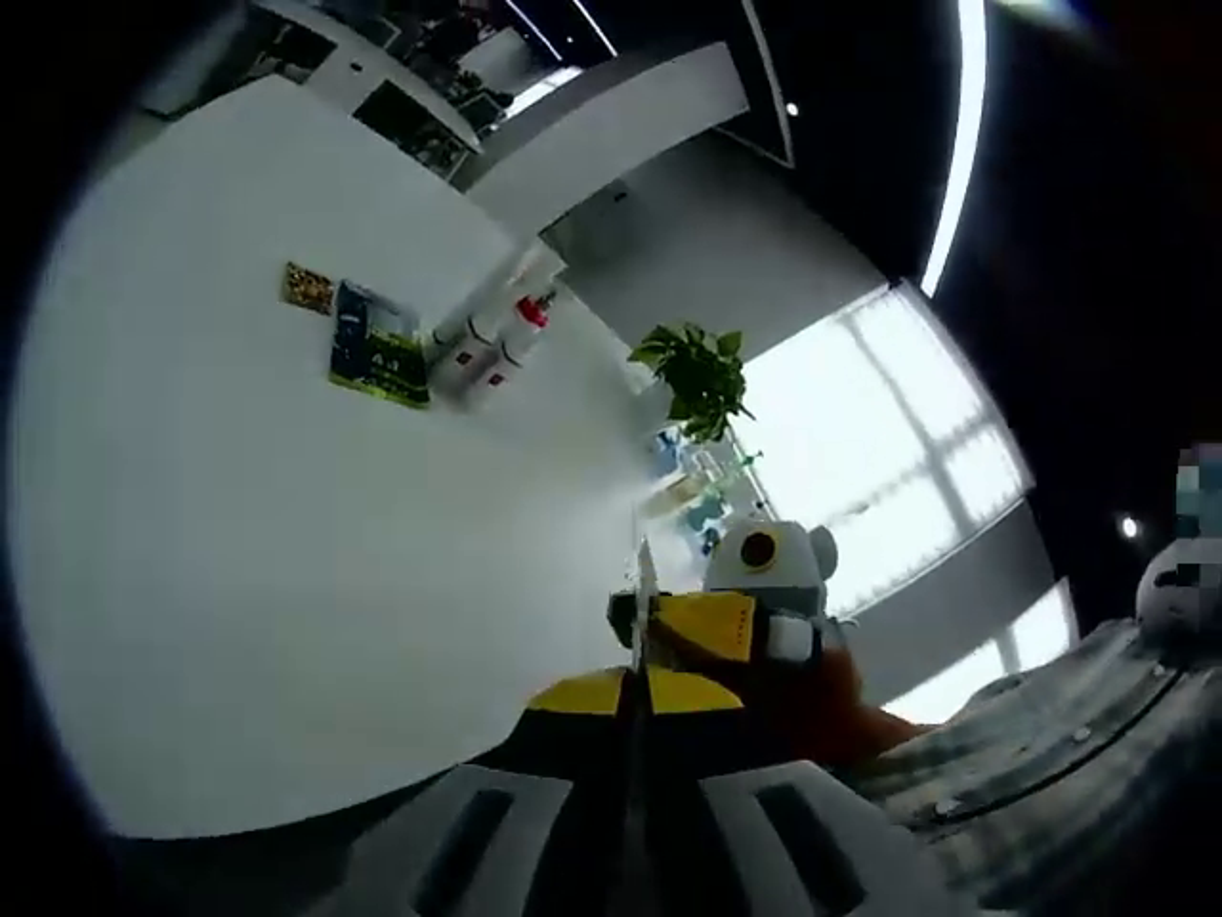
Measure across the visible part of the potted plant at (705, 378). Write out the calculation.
Physical span ≈ 31.1 cm
Endpoints: (674, 329), (730, 416)
Apparent span = √((730 - 674)² + (416 - 329)²) = 103 px
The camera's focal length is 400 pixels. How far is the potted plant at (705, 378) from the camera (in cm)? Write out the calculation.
Depth = focal length × physical span / apparent span = 400 × 31.1 / 103 = 120.8 cm
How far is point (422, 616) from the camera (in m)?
0.251
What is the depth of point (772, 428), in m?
2.438
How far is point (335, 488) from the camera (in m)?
0.230
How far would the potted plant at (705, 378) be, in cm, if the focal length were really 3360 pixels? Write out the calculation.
Depth = focal length × physical span / apparent span = 3360 × 31.1 / 103 = 1014.5 cm
